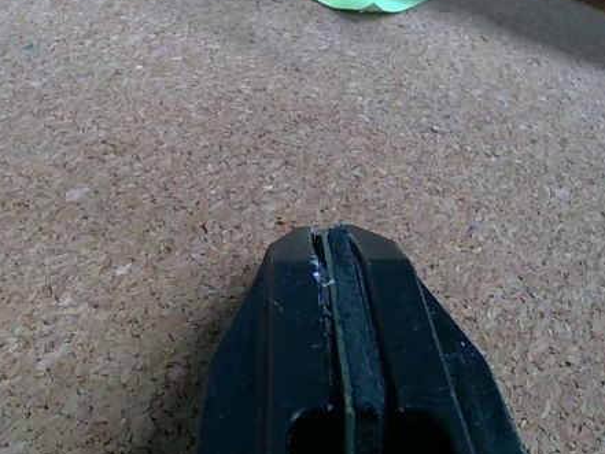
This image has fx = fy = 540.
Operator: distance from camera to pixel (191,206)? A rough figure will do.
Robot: 12 cm.
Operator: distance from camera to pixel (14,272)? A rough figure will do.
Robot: 10 cm.
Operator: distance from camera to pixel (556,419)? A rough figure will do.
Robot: 10 cm.
